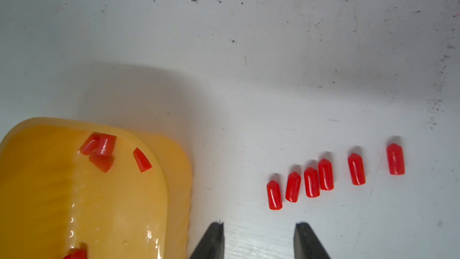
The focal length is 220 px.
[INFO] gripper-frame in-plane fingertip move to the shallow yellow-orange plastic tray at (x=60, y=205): 8 in left and 4 in down
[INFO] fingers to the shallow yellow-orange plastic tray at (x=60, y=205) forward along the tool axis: 4 in
